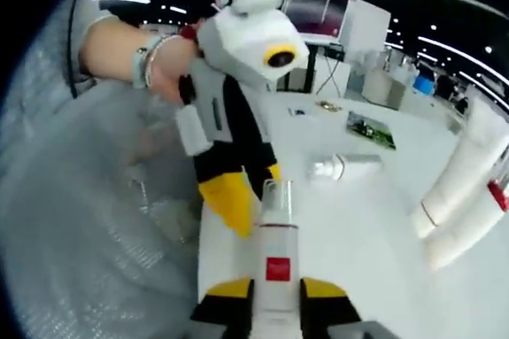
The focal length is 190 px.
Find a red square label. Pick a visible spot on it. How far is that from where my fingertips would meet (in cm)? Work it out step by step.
Where the fingertips would meet: pixel (289, 272), depth ~ 12.8 cm
Red square label: pixel (276, 270), depth ~ 10.8 cm
Ahead = object depth - fingertip depth = 10.8 - 12.8 = -2.0 cm
Right of the fingertips ~ -1.0 cm
Down from the fingertips ~ -1.0 cm
Distance = sqrt(ahead**2 + right**2 + down**2) = sqrt((-2.0)**2 + (-1.0)**2 + (-1.0)**2) = 2.4 cm
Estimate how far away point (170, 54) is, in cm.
10.4
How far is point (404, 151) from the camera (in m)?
0.34
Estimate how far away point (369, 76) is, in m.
2.71
